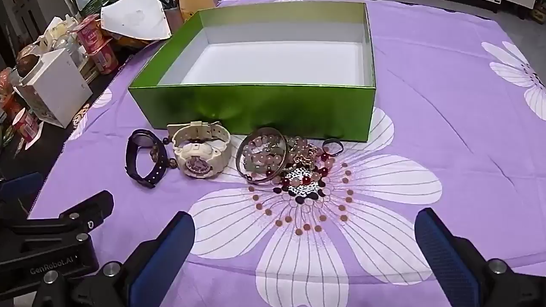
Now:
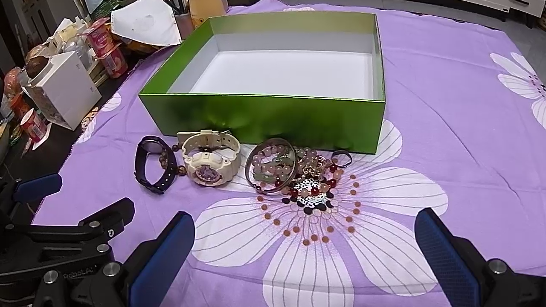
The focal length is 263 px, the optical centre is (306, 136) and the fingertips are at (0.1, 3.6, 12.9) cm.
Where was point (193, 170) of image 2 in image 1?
[183, 162]
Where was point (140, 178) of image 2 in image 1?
[132, 172]
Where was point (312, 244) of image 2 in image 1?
[304, 233]
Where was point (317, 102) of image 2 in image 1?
[308, 89]
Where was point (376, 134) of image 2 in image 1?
[367, 121]
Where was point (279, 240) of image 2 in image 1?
[271, 230]
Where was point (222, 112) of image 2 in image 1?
[213, 103]
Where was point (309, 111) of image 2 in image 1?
[300, 99]
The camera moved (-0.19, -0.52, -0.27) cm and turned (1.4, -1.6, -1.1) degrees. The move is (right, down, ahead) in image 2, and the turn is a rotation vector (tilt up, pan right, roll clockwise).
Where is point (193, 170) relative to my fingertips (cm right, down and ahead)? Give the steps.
In image 1: (183, 162)
Lens distortion: small
Corrected for the turn = (183, 162) rotated by (-1.4, 1.6, 1.1) degrees = (191, 166)
Parallax in y = 166 - 170 = -4 px, too small to triangulate
Estimated depth: about 23.8 cm
Right of the camera: about -11.0 cm
Down from the camera: about 3.3 cm
Offset = (right, down, depth) - fingertips = (-11.0, 3.3, 23.8) - (0.1, 3.6, 12.9) = (-11.1, -0.3, 10.9) cm
Between the fingers? no
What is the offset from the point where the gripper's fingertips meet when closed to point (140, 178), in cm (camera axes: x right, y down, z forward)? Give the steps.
In image 1: (132, 172)
Lens distortion: too large to triangulate
Estimated depth: about 26.3 cm
Right of the camera: about -19.5 cm
Down from the camera: about 4.8 cm
Offset = (right, down, depth) - fingertips = (-19.5, 4.8, 26.3) - (0.1, 3.6, 12.9) = (-19.6, 1.2, 13.4) cm
Between the fingers? no
